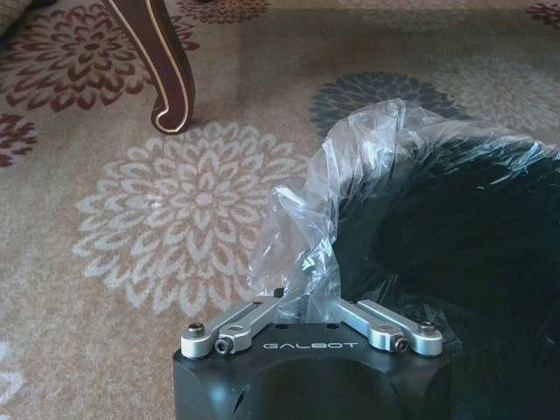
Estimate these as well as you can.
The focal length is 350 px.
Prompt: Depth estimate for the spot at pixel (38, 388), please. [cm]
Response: 44.3 cm

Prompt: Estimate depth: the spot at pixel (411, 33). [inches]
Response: 41.7 in

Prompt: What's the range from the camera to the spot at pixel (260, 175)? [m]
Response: 0.681 m

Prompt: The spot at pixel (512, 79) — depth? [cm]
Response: 91.4 cm

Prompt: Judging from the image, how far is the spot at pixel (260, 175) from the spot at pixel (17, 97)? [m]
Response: 0.636 m

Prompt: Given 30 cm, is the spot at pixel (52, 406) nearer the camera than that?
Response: no

